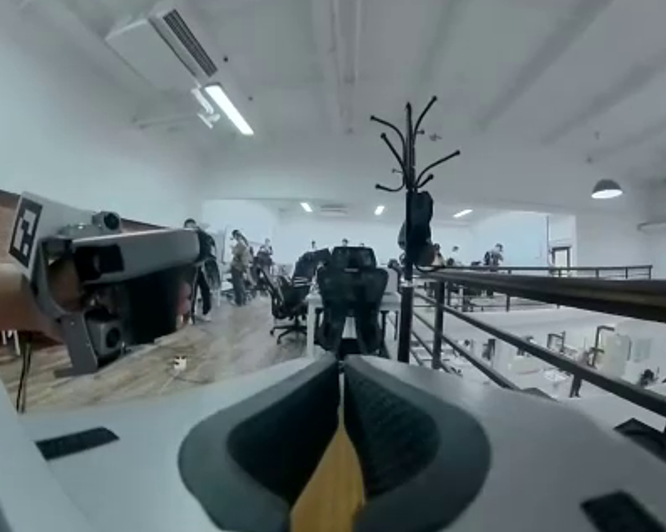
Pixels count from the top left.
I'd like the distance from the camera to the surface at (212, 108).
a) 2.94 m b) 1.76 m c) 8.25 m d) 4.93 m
a)
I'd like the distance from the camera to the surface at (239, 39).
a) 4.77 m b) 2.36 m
b)
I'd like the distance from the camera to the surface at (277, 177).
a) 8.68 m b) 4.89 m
b)
